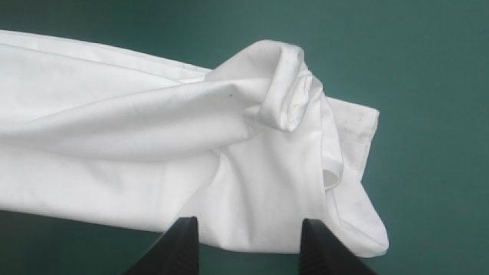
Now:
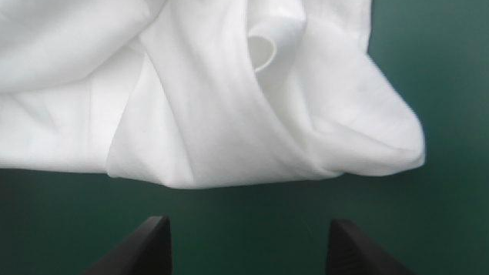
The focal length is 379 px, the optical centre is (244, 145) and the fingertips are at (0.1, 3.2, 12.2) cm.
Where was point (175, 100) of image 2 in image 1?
[254, 193]
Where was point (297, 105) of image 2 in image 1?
[332, 208]
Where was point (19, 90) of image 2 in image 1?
[98, 158]
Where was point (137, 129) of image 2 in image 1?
[209, 205]
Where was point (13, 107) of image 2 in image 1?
[79, 167]
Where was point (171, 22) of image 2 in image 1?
[261, 145]
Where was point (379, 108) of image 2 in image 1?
[366, 217]
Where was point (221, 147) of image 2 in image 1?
[284, 227]
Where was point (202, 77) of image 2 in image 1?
[284, 184]
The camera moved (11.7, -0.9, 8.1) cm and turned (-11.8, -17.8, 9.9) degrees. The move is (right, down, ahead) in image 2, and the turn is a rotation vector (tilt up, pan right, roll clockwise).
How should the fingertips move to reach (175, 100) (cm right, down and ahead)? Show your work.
Match in image 1: (254, 193)
Lens distortion: small
Without the rotation = (254, 193) rotated by (11.8, 17.8, -9.9) degrees = (378, 102)
Disparity in x = 378 - 175 = 203 px
Pixels from centre = 378 - 244 = 134 px
Depth = (focal length · move right - pixels from centre · move ahead) / disparity = (379 · 11.7 - 134 · 8.1) / 203 = (4434.3 - 1085.4) / 203 = 3348.9 / 203 = 16.5 cm
Right of the camera = (x - centre x) · depth / focal length = (175 - 244) · 16.5 / 379 = -3.0 cm
Down from the camera = (y - centre y) · depth / focal length = (100 - 145) · 16.5 / 379 = -2.0 cm
Offset = (right, down, depth) - fingertips = (-3.0, -2.0, 16.5) - (0.1, 3.2, 12.2) = (-3.1, -5.2, 4.3) cm
If I closed now, would that point be between the fingertips? no
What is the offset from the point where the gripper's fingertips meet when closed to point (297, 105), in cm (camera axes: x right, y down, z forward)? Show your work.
Match in image 1: (332, 208)
Lens distortion: small
Without the rotation = (332, 208) rotated by (11.8, 17.8, -9.9) degrees = (473, 103)
Disparity in x = 473 - 297 = 176 px
Pixels from centre = 473 - 244 = 229 px
Depth = (focal length · move right - pixels from centre · move ahead) / disparity = (379 · 11.7 - 229 · 8.1) / 176 = (4434.3 - 1854.9) / 176 = 2579.4 / 176 = 14.7 cm
Right of the camera = (x - centre x) · depth / focal length = (297 - 244) · 14.7 / 379 = 2.1 cm
Down from the camera = (y - centre y) · depth / focal length = (105 - 145) · 14.7 / 379 = -1.6 cm
Offset = (right, down, depth) - fingertips = (2.1, -1.6, 14.7) - (0.1, 3.2, 12.2) = (2.0, -4.8, 2.5) cm
If I closed now, would that point be between the fingertips? no
